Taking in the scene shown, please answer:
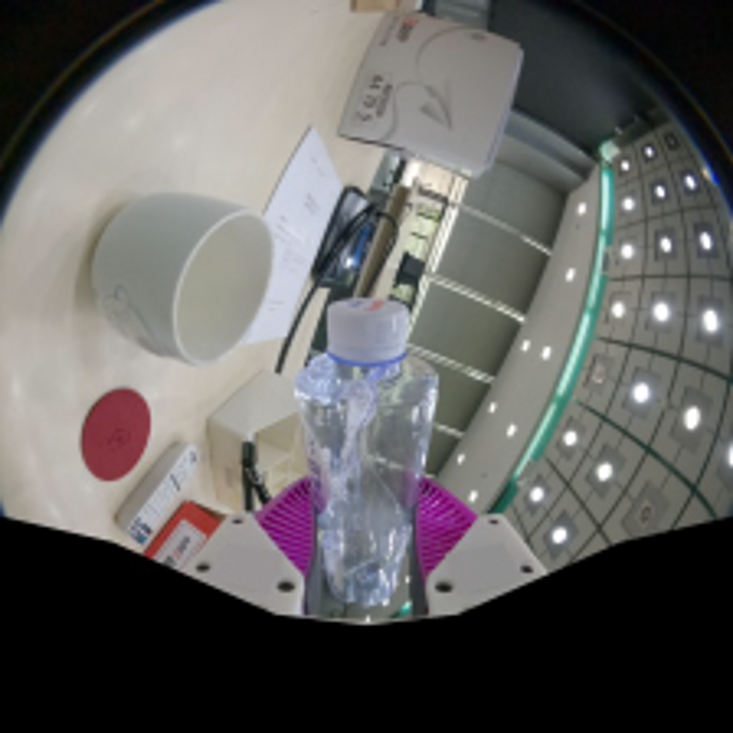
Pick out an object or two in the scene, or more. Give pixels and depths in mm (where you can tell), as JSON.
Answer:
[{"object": "pale table", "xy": [99, 181]}, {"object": "small white box", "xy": [243, 413], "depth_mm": 355}, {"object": "white cup", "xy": [188, 276]}, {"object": "clear plastic water bottle", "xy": [368, 459]}, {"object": "round red disc", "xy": [122, 430]}]

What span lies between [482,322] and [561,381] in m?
2.22

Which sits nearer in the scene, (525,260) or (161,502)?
(161,502)

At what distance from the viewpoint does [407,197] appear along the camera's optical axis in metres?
1.47

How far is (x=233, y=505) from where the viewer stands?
40.7 cm

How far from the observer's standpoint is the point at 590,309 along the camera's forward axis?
2.72m

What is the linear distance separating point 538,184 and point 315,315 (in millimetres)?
5463

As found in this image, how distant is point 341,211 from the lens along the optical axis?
46.8 centimetres

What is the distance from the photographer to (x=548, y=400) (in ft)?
10.04

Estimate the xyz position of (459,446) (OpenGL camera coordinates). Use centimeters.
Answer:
(191.5, -171.2, -561.7)

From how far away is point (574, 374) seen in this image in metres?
2.86

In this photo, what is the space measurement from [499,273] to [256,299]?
5220 mm

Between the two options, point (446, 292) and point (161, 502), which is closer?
point (161, 502)

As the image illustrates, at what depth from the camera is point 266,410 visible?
376mm

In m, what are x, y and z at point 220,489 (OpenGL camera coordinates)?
(-0.243, -0.205, -0.393)

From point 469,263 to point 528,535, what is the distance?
426.6cm

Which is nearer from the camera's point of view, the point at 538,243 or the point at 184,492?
the point at 184,492

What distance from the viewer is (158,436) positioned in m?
0.23
